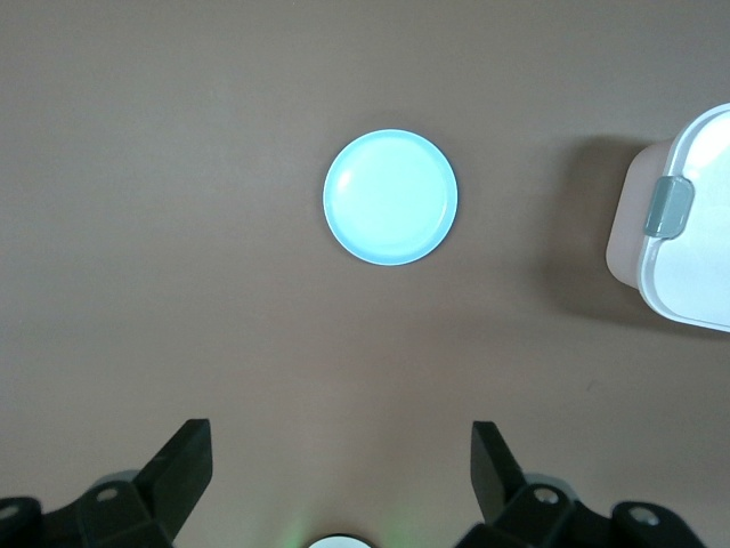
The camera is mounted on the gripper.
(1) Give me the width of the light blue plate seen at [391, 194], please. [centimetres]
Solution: Roughly 18.5 cm.
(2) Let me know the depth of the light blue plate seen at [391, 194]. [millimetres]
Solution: Roughly 623 mm.
